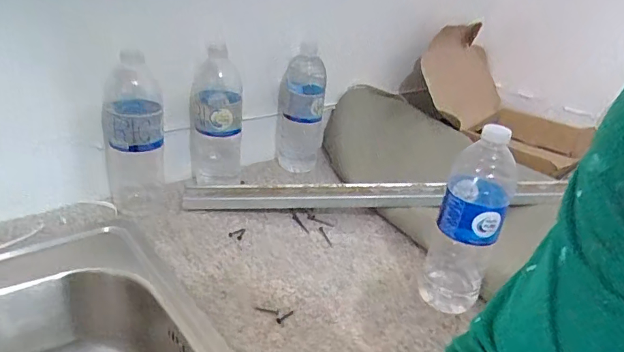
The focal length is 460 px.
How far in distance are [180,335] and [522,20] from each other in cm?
112.6

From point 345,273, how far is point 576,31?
992mm

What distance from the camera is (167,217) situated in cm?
72.9

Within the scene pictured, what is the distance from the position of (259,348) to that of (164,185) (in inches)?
16.14

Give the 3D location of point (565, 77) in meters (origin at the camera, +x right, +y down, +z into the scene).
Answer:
(0.669, -0.260, 1.210)

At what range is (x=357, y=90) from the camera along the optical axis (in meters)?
1.015

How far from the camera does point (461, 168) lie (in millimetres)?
541

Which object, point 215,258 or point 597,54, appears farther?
point 597,54

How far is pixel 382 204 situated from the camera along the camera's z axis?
0.783m

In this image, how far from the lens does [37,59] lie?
60.4cm

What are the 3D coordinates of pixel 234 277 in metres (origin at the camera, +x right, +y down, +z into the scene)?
(-0.107, 0.139, 0.627)

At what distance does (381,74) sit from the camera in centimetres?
112.5

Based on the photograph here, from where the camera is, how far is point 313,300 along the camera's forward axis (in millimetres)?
608

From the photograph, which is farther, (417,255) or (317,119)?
(317,119)

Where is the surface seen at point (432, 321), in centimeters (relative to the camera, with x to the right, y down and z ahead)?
(15.8, 19.0, 59.7)

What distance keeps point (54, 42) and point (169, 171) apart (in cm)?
30.0

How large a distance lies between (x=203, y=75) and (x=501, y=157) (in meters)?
0.521

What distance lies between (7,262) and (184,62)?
371 millimetres

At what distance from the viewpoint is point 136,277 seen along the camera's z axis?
24.00 inches

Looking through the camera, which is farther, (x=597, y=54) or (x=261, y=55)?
(x=597, y=54)

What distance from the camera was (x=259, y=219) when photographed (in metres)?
0.766

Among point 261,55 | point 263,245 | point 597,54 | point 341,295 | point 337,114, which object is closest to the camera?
point 341,295

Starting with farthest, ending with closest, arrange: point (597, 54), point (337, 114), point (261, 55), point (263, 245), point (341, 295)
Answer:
1. point (597, 54)
2. point (337, 114)
3. point (261, 55)
4. point (263, 245)
5. point (341, 295)
